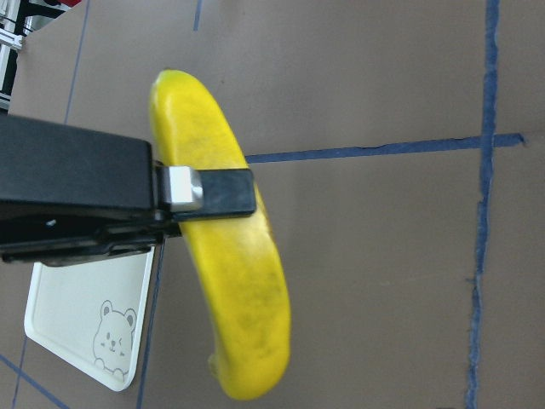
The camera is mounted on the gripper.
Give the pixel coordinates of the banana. (x=239, y=282)
